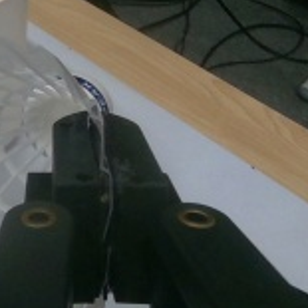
Depth reading at the spot at pixel [191, 3]? (in millimeters) Just the number. -> 1674
From the camera, how far is the spot at pixel [158, 3]? (in millimeters) Just the number. -> 1631
Depth to the spot at pixel [195, 96], please. (in millimeters) Just the number. -> 448
Along the viewing direction, how far away is the spot at pixel [249, 123]? (in millimeters) Just the number. -> 439
Guess how far the spot at pixel [261, 167] is from the lens. (in millimeters) Just the number. -> 409
